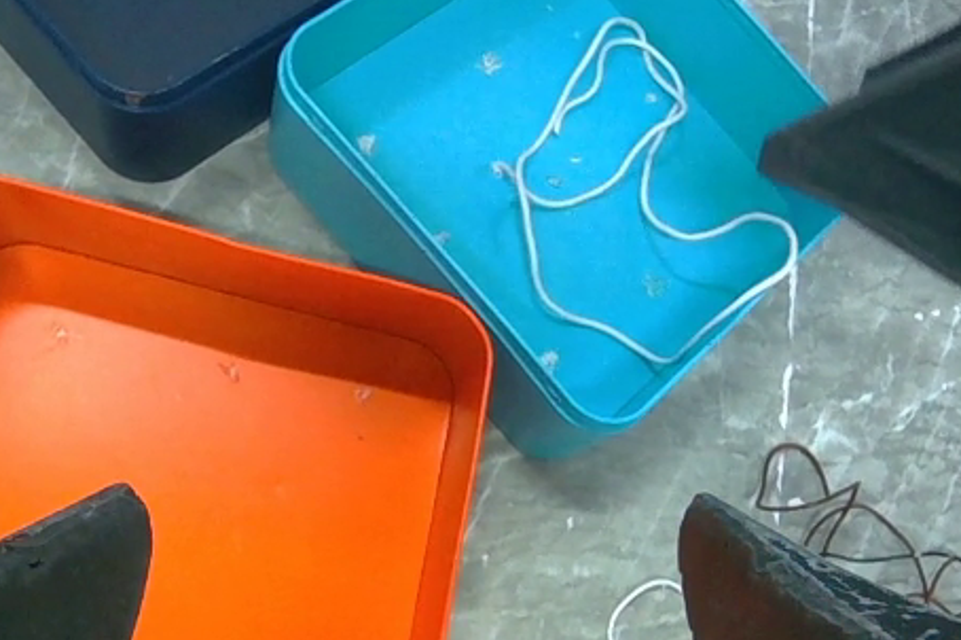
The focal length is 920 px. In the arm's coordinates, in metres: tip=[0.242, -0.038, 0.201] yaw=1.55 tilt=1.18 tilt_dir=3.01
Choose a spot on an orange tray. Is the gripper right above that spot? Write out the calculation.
Orange tray: pixel (117, 348)
Where the gripper would land: (284, 587)
Offset right in the picture ~ -0.066 m
Offset up in the picture ~ 0.083 m
Picture right, in the arm's axes = (cos(yaw), sin(yaw)) = (cos(1.55), sin(1.55)) = (0.021, 1.000)
Picture up, in the arm's axes = (-sin(yaw), cos(yaw)) = (-1.000, 0.021)
Move = offset right * picture right + offset up * picture up = -0.066 * (0.021, 1.000) + 0.083 * (-1.000, 0.021) = (-0.084, -0.064) m
New position = tip + move = (0.242, -0.038) + (-0.084, -0.064) = (0.158, -0.102) m
Distance to move = sqrt((-0.084)**2 + (-0.064)**2) = 0.106 m
Lined up (within 0.02 m)? 0.106 >= 0.02, so no
